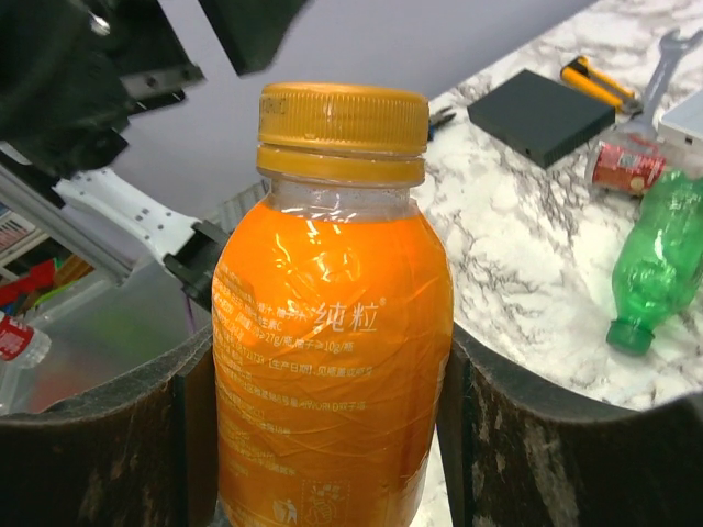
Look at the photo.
Operator: Give me the depth of the surface at 455,350. Measure in cm.
Robot: 10.8
Operator: How far off is the surface at 192,99 from whoever took this picture in cm?
Robot: 63.2
Operator: How far is the surface at 192,99 from the surface at 345,310 in cm?
Robot: 65.0
Operator: Looking at this photo, what's the depth of the surface at 435,495 in cm?
Robot: 35.1
Operator: Depth of the surface at 345,310 from the viewer in cm?
Robot: 8.4
Operator: Which of the two, the surface at 354,501 or the surface at 230,33, is further from the camera?
Robot: surface at 230,33
Operator: Would you say the surface at 385,470 sits under 18 centimeters away from the camera? Answer yes or no.
Robot: yes
